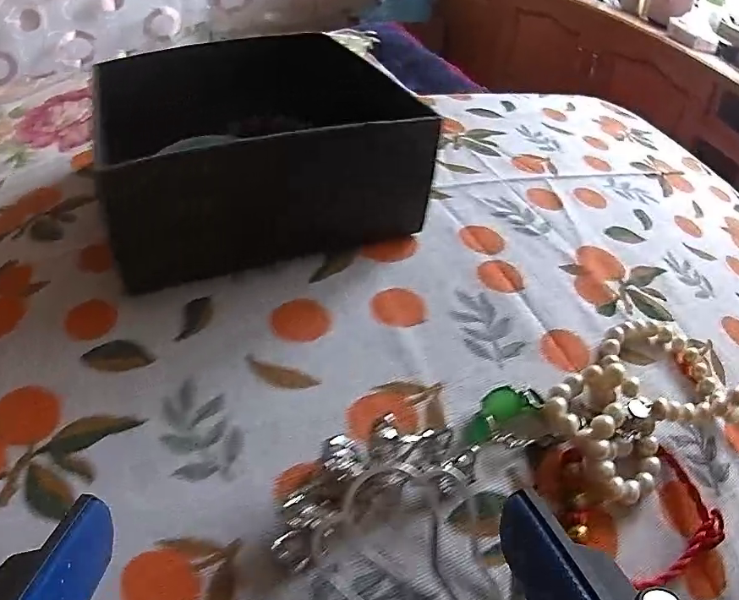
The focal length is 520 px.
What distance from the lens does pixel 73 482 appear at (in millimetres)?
127

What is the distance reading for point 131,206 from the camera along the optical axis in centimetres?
15.6

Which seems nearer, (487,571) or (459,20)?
(487,571)

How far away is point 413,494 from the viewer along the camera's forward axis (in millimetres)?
140

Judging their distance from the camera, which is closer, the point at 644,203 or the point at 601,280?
the point at 601,280

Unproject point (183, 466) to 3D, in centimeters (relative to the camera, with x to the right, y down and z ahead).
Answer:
(-5.3, 4.8, 13.7)

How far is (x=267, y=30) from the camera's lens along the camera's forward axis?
1.90 meters

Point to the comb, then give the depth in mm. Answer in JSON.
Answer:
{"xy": [385, 454], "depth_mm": 132}

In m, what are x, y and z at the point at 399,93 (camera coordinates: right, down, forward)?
(0.014, -0.088, 0.210)

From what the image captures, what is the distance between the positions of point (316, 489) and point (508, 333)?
100 mm

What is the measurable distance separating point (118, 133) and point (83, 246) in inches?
2.87

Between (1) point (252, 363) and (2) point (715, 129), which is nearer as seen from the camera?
(1) point (252, 363)

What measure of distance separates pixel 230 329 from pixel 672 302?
0.20 metres

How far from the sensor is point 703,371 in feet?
0.61

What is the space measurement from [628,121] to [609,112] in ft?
0.06

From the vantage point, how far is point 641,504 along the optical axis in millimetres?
144

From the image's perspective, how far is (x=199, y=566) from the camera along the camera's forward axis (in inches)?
4.60

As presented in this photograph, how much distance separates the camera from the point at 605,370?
0.550 ft
